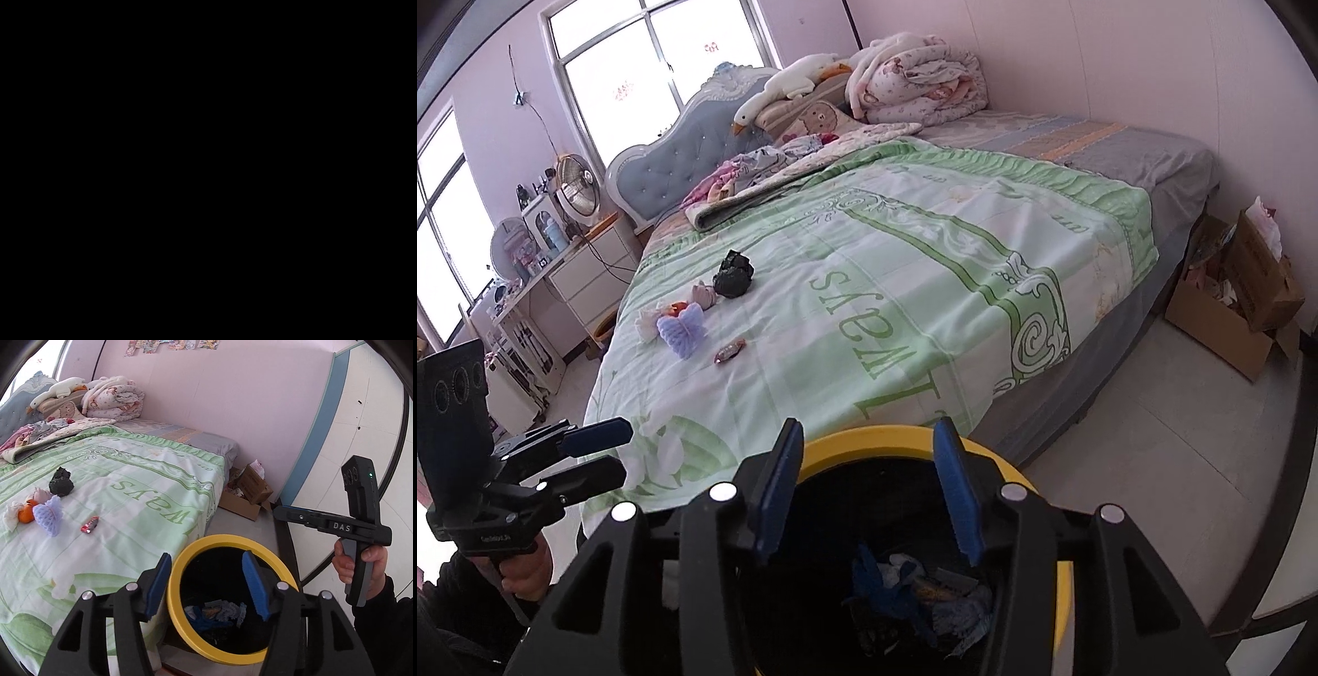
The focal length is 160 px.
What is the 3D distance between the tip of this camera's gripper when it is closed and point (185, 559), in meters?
0.16

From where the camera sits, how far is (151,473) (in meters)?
0.47

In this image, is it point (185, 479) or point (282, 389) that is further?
point (282, 389)

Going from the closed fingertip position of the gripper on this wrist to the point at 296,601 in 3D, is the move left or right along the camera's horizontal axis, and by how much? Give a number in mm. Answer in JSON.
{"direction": "right", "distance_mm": 46}

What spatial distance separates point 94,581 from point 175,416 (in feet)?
5.79

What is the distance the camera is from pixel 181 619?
19.0cm

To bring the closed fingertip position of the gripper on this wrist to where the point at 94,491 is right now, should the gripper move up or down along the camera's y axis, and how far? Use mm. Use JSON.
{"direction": "up", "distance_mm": 96}

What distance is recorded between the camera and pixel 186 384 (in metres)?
1.23

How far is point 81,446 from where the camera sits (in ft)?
1.79

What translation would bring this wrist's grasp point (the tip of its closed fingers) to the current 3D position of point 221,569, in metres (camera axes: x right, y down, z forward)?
(0.037, 0.098, 0.256)

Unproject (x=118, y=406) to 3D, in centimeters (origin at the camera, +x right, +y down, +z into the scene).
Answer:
(-84.7, -105.5, 106.4)

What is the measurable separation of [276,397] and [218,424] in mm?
684

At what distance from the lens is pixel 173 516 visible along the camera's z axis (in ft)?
1.21

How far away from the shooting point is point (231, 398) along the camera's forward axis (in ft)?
4.07

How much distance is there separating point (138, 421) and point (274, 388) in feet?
4.67

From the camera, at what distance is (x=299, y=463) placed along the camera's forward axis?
134.2 centimetres

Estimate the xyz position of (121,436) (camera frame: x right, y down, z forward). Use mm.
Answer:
(-515, -482, 773)

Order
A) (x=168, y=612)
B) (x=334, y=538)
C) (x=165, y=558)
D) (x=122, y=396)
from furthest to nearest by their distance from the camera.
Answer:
(x=122, y=396), (x=334, y=538), (x=168, y=612), (x=165, y=558)

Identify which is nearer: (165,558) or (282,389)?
(165,558)

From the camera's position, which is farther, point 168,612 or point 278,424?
point 278,424

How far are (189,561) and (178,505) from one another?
6.61 inches

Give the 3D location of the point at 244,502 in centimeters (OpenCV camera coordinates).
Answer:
(34.7, -12.5, 142.8)

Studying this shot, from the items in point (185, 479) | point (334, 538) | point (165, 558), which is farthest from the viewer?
point (334, 538)

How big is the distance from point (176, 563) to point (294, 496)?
4.376ft

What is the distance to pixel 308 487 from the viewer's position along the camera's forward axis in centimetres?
105.3

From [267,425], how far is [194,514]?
144.1cm

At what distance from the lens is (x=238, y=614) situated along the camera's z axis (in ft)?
1.32
